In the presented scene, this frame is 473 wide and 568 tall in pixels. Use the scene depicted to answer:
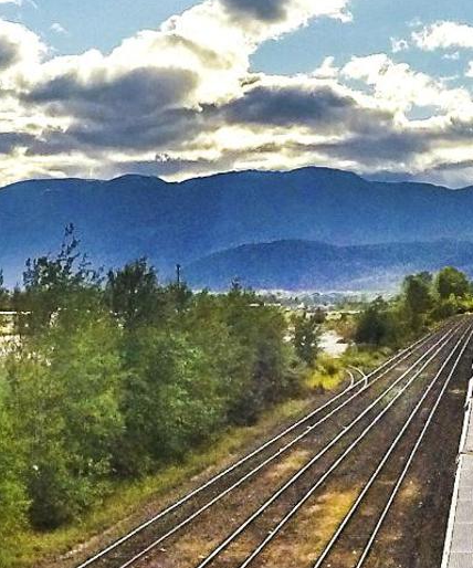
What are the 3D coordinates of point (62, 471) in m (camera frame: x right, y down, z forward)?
(-5.91, 6.36, 29.58)

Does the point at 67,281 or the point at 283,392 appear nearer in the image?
the point at 67,281

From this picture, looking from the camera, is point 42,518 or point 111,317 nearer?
point 42,518

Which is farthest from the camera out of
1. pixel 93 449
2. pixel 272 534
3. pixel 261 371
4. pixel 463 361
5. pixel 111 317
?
pixel 463 361

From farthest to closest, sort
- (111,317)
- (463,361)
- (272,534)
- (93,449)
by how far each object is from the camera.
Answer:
(463,361)
(111,317)
(93,449)
(272,534)

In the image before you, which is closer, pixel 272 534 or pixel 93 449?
pixel 272 534

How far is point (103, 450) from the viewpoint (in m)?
33.5

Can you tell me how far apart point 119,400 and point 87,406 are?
4355 mm

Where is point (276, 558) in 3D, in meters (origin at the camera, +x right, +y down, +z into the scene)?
(1.16, 7.90, 25.19)

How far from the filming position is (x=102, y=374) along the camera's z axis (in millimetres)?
33751

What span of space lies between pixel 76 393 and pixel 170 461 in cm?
843

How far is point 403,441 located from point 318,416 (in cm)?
999

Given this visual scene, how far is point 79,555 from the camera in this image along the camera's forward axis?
2648 centimetres

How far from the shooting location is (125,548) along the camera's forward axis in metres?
26.6

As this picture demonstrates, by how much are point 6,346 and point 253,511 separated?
11.0 metres

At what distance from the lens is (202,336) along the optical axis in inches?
1848

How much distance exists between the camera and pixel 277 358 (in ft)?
187

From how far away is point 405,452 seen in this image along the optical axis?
39.8 meters

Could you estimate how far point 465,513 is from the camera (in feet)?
73.4

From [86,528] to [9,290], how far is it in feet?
45.5

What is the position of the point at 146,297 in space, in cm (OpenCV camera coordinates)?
(-443, 68, 4279)

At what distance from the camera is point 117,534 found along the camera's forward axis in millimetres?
28563

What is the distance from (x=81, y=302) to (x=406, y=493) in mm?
15279
